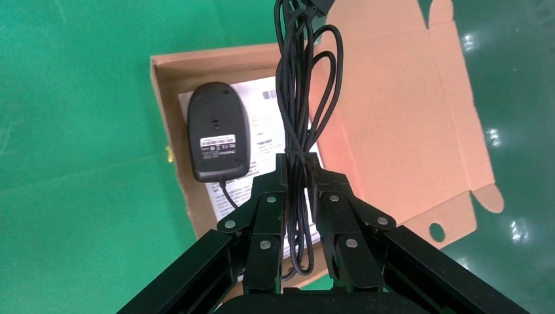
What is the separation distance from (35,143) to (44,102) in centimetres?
3.8

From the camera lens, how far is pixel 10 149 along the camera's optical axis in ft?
0.78

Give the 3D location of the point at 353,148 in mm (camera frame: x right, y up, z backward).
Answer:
(84, 13, -326)

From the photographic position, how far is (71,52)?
266 millimetres

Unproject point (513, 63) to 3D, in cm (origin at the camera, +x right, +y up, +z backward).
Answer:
(40.5, 16.7, -48.9)

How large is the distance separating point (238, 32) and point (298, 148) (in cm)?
25.8

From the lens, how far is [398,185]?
0.35 metres

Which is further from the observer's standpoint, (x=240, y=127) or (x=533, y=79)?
(x=533, y=79)

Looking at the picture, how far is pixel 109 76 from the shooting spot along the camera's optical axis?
27.7cm

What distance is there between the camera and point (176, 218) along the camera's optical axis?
0.948 feet

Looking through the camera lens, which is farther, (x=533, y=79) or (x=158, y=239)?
(x=533, y=79)

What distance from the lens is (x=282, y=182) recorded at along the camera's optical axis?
12.5 centimetres

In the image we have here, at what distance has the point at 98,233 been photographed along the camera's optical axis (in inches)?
10.15

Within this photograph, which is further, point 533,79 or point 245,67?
point 533,79

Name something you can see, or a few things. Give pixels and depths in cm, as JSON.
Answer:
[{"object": "mouse", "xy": [218, 139], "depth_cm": 27.1}, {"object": "box", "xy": [178, 137], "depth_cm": 29.1}]

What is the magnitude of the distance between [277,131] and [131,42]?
0.18 m

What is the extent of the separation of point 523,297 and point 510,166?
20.1cm

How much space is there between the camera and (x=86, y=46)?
271 mm
